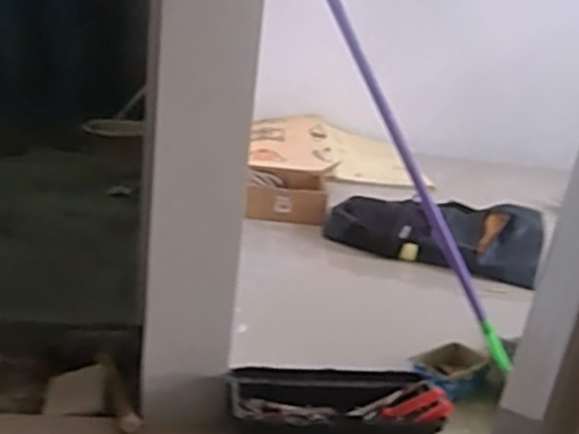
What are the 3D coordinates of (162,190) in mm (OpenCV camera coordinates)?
(-171, -35, 992)

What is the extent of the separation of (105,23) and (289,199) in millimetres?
975

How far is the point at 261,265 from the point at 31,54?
1.315 m

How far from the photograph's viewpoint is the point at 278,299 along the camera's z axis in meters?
1.893

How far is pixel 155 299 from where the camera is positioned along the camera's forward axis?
1035 millimetres

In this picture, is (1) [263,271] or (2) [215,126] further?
(1) [263,271]

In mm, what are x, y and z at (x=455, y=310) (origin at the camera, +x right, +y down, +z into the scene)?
(428, 241, 1780)

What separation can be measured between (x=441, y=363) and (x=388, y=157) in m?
1.746

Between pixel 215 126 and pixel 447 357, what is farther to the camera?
pixel 447 357

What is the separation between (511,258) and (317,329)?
54.7 centimetres

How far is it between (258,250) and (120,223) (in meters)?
0.405

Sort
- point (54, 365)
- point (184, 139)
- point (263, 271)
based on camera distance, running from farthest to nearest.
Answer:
point (263, 271), point (54, 365), point (184, 139)

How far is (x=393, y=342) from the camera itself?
180.4 cm

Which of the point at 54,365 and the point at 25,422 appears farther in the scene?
the point at 54,365

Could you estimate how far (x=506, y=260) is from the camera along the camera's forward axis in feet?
6.016

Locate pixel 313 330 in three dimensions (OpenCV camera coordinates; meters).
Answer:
(0.065, 0.298, 1.850)

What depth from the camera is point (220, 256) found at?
3.261 feet

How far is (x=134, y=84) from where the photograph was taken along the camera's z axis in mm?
2543

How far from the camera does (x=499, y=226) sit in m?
1.947

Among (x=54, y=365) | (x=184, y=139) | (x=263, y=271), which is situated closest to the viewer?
(x=184, y=139)

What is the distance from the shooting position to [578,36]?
2.075 m

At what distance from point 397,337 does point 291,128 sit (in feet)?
4.324

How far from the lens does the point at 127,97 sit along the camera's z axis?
2595 mm
